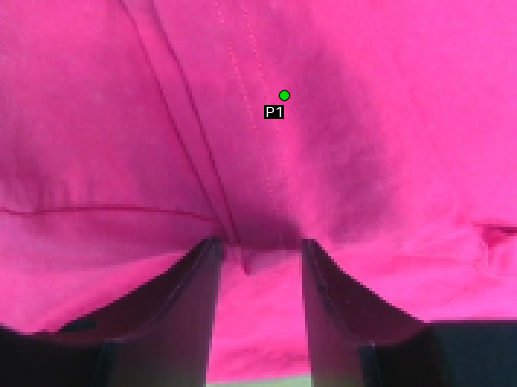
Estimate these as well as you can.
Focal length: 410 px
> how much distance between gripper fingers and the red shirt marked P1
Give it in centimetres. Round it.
About 5 cm.
